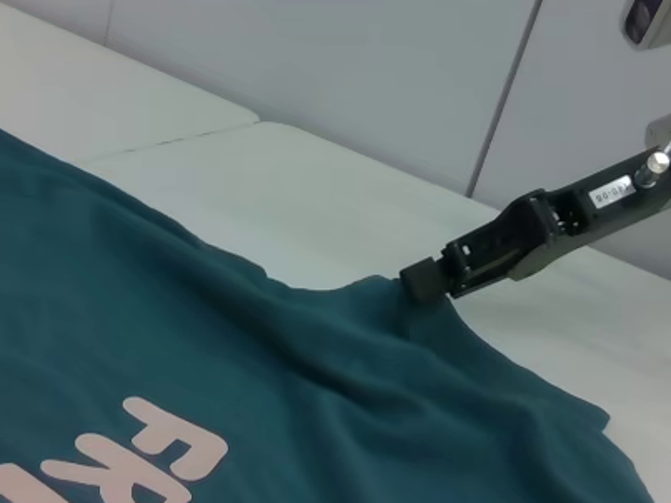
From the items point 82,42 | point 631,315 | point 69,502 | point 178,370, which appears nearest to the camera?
point 69,502

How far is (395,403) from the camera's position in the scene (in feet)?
1.52

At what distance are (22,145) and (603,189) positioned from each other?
0.34m

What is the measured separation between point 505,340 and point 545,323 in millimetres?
56

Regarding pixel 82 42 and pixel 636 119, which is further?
pixel 82 42

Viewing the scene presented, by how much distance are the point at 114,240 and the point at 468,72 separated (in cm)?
40.3

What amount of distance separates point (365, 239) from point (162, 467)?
1.088ft

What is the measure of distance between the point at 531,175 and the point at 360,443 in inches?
18.20

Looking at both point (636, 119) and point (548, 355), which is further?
point (636, 119)

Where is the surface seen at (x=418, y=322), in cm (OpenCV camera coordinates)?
(4.1, 3.5, 51.0)

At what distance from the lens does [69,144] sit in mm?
669

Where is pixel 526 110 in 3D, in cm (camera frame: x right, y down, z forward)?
(15.3, -11.4, 82.8)

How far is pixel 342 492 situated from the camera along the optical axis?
389mm

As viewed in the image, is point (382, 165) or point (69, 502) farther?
point (382, 165)

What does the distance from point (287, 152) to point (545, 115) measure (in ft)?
0.68

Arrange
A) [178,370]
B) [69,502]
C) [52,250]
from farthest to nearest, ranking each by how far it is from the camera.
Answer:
[52,250] → [178,370] → [69,502]

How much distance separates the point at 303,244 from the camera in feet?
2.08

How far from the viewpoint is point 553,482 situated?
435 millimetres

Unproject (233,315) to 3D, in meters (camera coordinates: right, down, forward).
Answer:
(-0.048, 0.031, 0.481)

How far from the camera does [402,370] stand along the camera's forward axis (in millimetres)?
481

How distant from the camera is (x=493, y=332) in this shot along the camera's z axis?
59.5cm

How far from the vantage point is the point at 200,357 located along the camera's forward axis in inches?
17.85

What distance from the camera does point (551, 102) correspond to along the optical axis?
820mm
